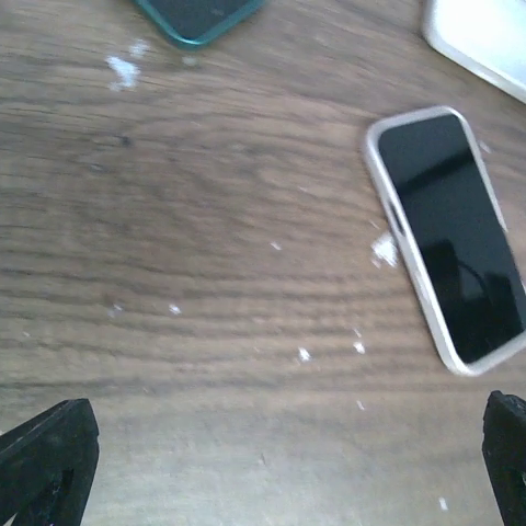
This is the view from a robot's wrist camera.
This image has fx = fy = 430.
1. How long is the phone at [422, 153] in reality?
15.6 cm
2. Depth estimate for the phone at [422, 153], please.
25.0 cm
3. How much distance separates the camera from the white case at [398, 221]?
24.1 cm
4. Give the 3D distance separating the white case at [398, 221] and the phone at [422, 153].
4.5 cm
